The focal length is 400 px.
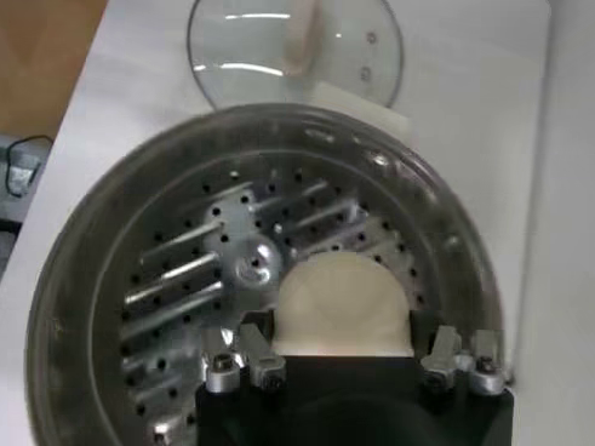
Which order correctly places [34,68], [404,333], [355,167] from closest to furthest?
[404,333] < [355,167] < [34,68]

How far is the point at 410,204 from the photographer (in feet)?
1.051

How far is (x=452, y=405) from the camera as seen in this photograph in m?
0.140

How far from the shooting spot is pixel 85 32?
1.258 metres

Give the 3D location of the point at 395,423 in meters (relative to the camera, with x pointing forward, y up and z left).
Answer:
(0.125, -0.064, -0.031)

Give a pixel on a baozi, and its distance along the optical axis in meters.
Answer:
(339, 306), 0.216 meters

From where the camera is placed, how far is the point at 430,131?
0.535 m

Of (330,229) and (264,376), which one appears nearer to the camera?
(264,376)

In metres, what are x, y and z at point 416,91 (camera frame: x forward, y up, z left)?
(0.544, 0.181, -0.164)

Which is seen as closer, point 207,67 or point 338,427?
point 338,427

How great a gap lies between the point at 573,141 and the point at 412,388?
494 millimetres

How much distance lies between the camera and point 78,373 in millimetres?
278

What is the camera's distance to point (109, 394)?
0.978 feet

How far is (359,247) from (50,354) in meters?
0.229

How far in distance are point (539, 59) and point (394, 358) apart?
60.3 centimetres

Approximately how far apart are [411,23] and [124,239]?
1.594 ft

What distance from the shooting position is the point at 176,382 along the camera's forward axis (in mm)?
308

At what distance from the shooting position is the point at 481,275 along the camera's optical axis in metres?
0.275
